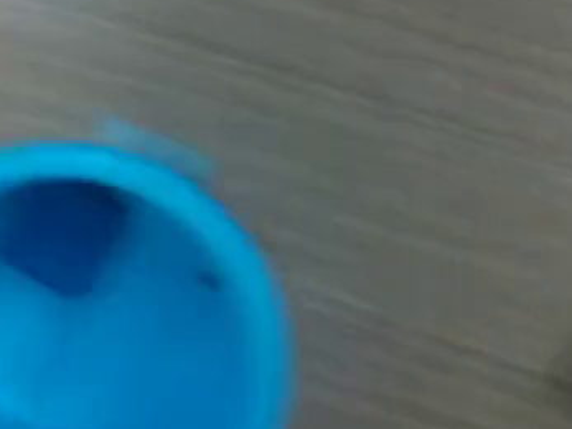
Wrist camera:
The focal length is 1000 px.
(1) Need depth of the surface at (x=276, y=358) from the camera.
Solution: ~22.1 cm
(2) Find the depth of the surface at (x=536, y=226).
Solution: ~29.2 cm
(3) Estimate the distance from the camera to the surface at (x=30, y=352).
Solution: ~28.2 cm
